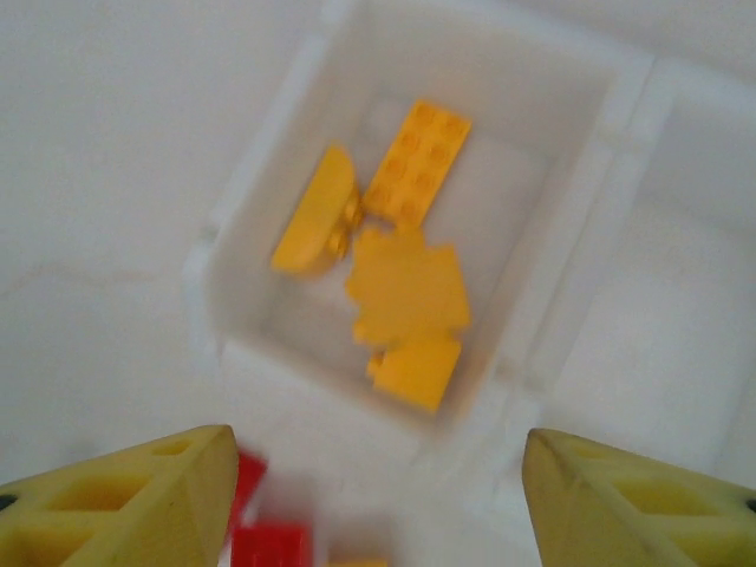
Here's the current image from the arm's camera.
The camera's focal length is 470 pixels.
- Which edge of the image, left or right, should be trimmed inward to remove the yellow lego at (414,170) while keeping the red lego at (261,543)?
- Right.
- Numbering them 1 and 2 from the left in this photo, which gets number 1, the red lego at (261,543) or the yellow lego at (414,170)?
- The red lego.
